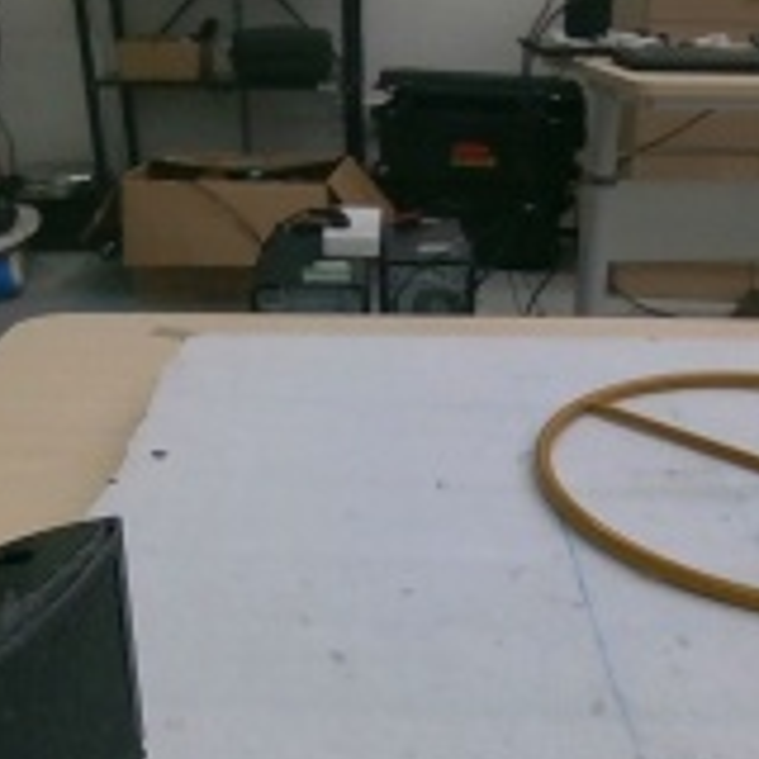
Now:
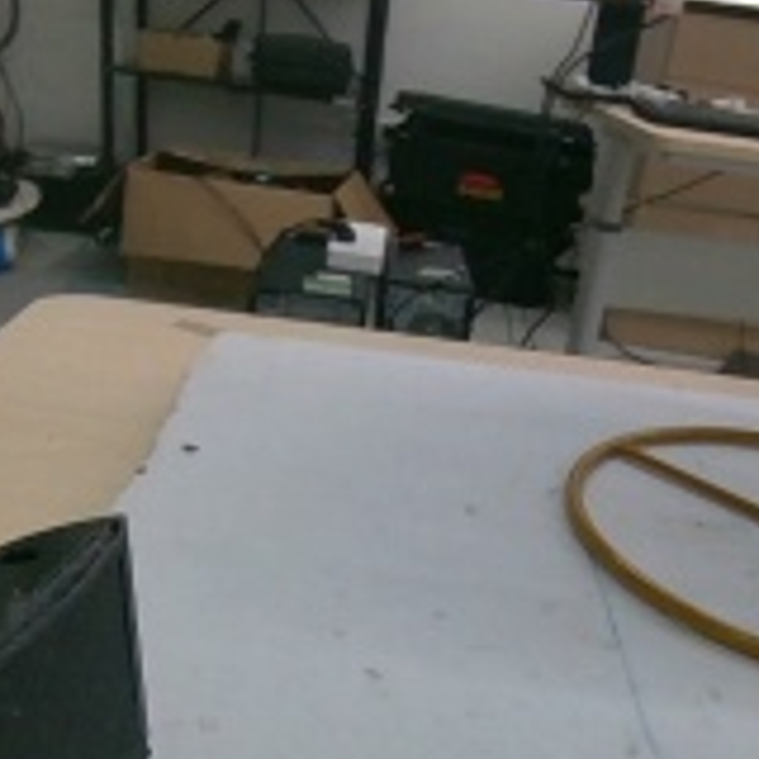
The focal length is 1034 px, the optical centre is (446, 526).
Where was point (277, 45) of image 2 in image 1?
[255, 38]
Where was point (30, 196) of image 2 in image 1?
[30, 220]
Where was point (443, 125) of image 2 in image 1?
[429, 98]
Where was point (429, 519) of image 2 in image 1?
[397, 497]
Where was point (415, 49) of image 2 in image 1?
[392, 25]
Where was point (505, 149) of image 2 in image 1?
[493, 115]
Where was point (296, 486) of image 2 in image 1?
[265, 479]
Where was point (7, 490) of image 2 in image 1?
out of view
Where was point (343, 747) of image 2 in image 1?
[309, 732]
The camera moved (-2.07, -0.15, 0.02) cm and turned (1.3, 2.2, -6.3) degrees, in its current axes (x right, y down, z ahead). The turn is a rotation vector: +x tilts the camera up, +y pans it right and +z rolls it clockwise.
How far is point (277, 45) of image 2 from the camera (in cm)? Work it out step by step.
Match in image 1: (255, 38)
Lens distortion: small
Without the rotation = (255, 38) rotated by (-1.3, -2.2, 6.3) degrees = (269, 43)
Shift in x = 269 − 277 = -8 px, too small to triangulate
Estimated depth ≈ 279.9 cm
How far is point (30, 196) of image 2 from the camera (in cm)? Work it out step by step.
Match in image 1: (30, 220)
Lens distortion: small
Without the rotation = (30, 220) rotated by (-1.3, -2.2, 6.3) degrees = (22, 194)
Shift in x = 22 − 30 = -8 px, too small to triangulate
Estimated depth ≈ 269.6 cm
